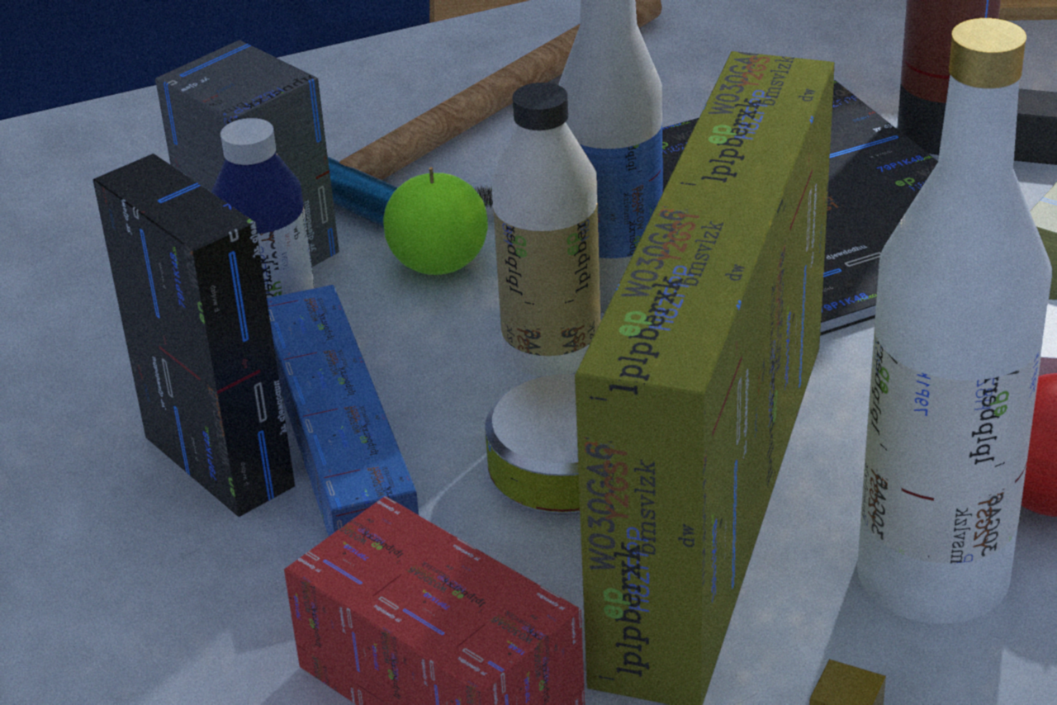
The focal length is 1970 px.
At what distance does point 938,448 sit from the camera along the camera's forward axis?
90.1 cm

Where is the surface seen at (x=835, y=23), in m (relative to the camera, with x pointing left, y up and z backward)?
(-0.231, 0.247, -1.479)

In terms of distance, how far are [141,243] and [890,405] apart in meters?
0.381

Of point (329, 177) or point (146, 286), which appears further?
point (329, 177)

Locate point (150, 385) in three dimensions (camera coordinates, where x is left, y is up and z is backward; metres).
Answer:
(0.205, -0.018, -1.069)

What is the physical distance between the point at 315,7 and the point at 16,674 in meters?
2.648

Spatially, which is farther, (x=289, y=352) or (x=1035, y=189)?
(x=1035, y=189)

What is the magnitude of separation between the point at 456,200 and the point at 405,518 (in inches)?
12.06

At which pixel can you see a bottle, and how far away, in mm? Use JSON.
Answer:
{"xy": [546, 238], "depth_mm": 1083}

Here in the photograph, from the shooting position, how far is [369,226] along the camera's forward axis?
1280 millimetres

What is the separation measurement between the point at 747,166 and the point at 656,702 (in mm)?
261

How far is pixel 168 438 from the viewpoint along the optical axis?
42.64 inches

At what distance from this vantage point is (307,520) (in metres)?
1.048

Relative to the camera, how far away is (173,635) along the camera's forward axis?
3.222ft

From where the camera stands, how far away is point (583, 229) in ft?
3.577

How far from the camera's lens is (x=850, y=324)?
1.167m

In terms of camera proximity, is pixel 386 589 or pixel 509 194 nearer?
pixel 386 589

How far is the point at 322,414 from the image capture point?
1.056 metres
